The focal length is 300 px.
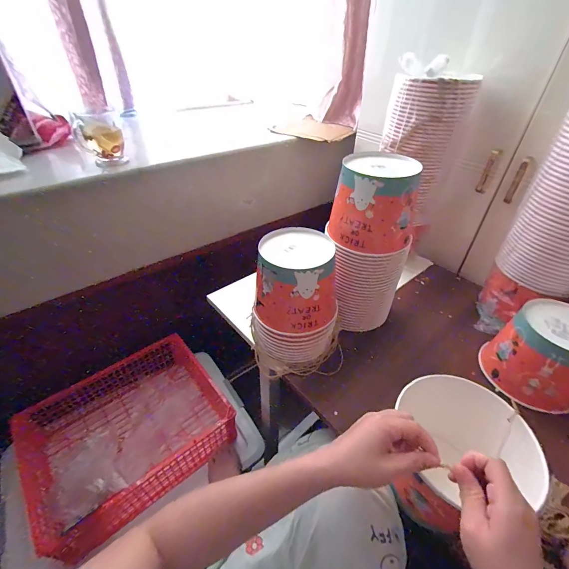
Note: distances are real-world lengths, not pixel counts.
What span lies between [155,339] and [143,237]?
36.3 centimetres

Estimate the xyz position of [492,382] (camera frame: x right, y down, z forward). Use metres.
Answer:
(0.402, 0.189, 0.588)

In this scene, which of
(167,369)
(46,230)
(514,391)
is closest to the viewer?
(514,391)

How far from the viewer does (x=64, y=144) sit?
1.098m

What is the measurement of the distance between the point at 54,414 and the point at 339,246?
3.192ft

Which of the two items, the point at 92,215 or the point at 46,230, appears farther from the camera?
the point at 92,215

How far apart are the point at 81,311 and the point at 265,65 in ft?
6.230

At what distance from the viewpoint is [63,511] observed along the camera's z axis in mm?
707

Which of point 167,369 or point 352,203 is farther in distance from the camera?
point 167,369

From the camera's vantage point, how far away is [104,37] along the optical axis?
1.271m

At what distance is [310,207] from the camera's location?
1.332 m

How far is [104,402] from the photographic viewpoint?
3.297ft

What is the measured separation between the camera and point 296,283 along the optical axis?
50.0cm

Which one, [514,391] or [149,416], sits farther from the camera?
[149,416]

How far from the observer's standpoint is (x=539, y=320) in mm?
533

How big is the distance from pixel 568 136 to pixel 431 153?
237 millimetres

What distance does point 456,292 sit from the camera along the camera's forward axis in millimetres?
826

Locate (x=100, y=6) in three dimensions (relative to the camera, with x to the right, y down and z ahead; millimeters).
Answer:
(-736, -1111, 1212)

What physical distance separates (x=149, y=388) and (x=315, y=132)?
1201 mm

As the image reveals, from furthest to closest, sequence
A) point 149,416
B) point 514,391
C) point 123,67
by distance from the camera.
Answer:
1. point 123,67
2. point 149,416
3. point 514,391

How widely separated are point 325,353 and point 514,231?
45.5cm

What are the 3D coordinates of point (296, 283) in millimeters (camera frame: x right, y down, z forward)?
(20, -2, 500)

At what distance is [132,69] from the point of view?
145.2cm
